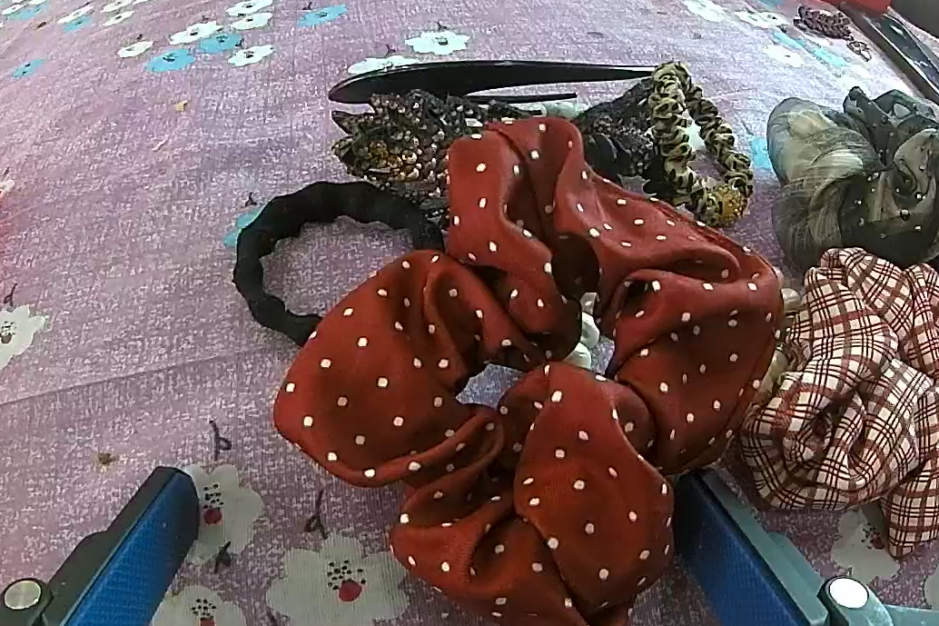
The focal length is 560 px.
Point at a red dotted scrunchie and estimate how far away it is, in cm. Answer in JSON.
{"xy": [539, 505], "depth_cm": 8.3}
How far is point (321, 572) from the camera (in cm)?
10.2
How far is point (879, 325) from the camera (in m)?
0.096
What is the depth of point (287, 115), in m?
0.193
